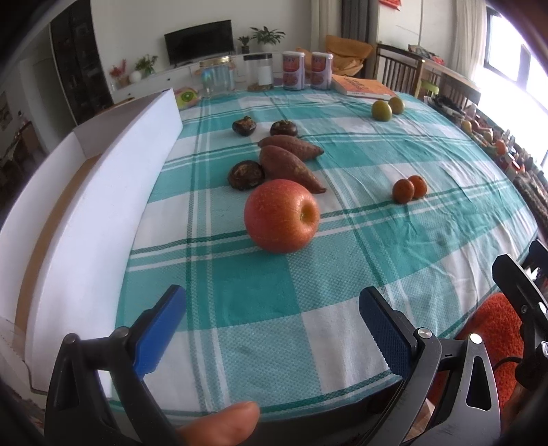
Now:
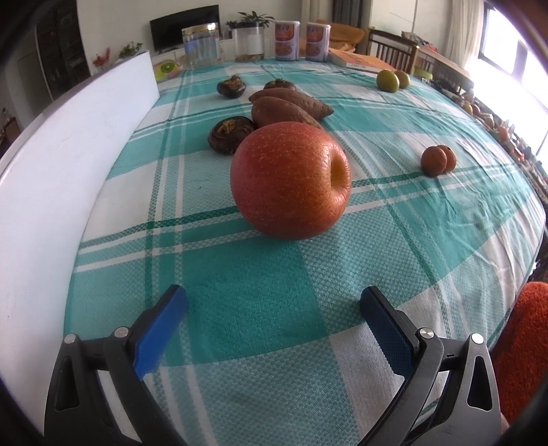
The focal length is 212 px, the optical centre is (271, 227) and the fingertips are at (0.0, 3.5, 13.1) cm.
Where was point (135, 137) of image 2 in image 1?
[166, 167]
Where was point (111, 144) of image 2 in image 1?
[148, 174]
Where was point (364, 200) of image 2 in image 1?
[336, 226]
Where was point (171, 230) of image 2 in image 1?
[204, 244]
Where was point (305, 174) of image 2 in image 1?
[284, 218]
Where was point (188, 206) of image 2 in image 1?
[215, 228]
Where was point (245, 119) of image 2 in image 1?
[254, 163]
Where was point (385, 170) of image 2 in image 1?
[358, 202]
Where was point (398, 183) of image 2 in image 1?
[367, 211]
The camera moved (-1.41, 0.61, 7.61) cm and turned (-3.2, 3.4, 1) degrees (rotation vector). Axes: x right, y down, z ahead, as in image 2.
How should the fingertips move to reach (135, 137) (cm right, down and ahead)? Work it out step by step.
Match in image 1: (166, 167)
Lens distortion: too large to triangulate
Depth ≈ 21.7 cm
Right of the camera ≈ -17.8 cm
Down from the camera ≈ -11.8 cm
From the fingertips = (right, down, depth) - fingertips = (-17.8, -11.8, 21.7) - (0.0, 3.5, 13.1) = (-17.8, -15.3, 8.6) cm
Would the fingertips close on that exact spot? no
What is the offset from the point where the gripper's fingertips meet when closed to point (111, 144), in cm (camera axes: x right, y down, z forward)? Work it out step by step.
Match in image 1: (148, 174)
Lens distortion: too large to triangulate
Depth ≈ 17.6 cm
Right of the camera ≈ -18.1 cm
Down from the camera ≈ -9.4 cm
From the fingertips = (right, down, depth) - fingertips = (-18.1, -9.4, 17.6) - (0.0, 3.5, 13.1) = (-18.1, -12.9, 4.5) cm
Would the fingertips close on that exact spot? no
